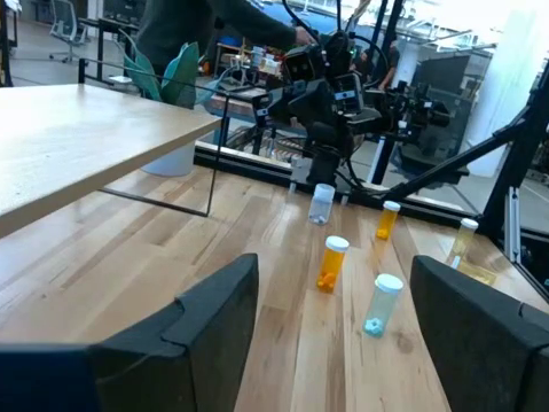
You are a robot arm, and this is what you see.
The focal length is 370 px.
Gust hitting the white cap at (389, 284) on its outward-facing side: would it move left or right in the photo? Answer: Left.
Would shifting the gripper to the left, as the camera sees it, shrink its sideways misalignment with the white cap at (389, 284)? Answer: No.
